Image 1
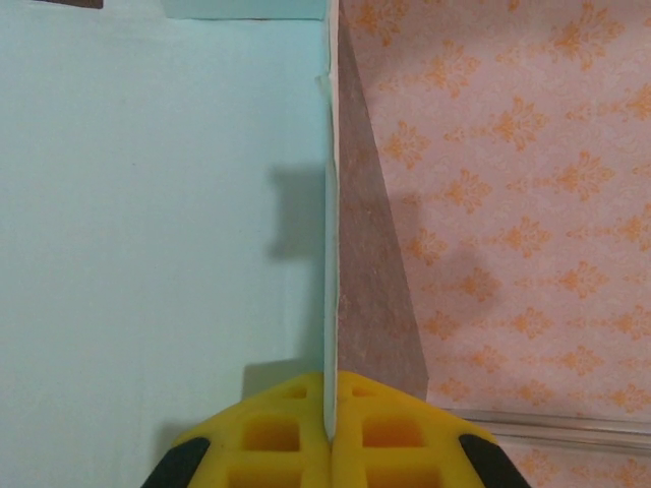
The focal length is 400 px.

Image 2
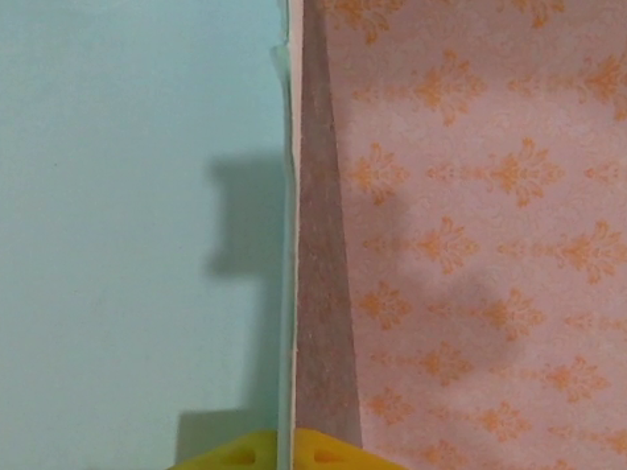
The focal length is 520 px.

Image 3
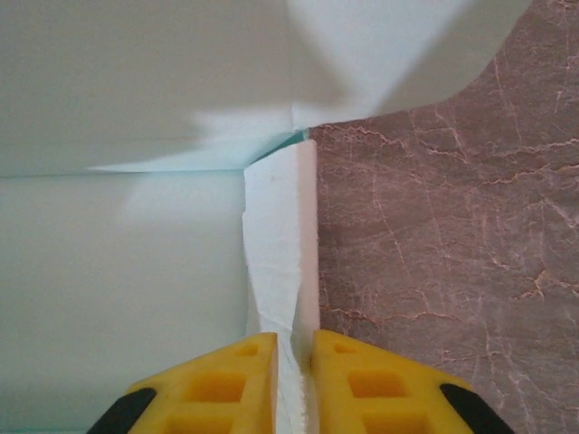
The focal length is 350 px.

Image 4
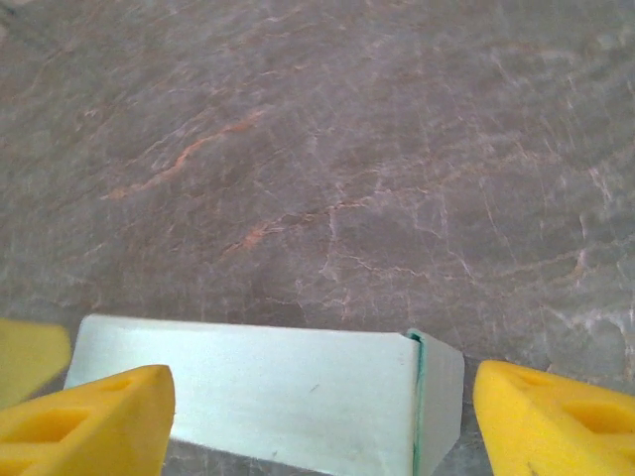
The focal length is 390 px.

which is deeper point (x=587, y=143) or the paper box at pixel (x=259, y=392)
point (x=587, y=143)
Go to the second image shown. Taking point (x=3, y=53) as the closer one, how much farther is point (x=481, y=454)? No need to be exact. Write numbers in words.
forty-eight centimetres
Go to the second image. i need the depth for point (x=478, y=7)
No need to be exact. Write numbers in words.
thirty-nine centimetres
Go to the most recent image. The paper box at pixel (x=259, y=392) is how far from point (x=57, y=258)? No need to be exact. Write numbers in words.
thirty-three centimetres
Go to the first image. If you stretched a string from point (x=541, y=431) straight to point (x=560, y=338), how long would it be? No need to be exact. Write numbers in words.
seventeen centimetres
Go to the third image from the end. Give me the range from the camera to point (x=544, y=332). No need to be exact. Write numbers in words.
fifty centimetres
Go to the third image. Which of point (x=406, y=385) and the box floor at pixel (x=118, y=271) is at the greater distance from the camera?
the box floor at pixel (x=118, y=271)
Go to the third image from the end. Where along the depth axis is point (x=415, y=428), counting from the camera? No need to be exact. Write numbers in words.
sixty centimetres
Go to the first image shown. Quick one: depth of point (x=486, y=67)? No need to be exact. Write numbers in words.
forty-one centimetres
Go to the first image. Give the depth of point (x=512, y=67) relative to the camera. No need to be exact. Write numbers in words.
forty centimetres
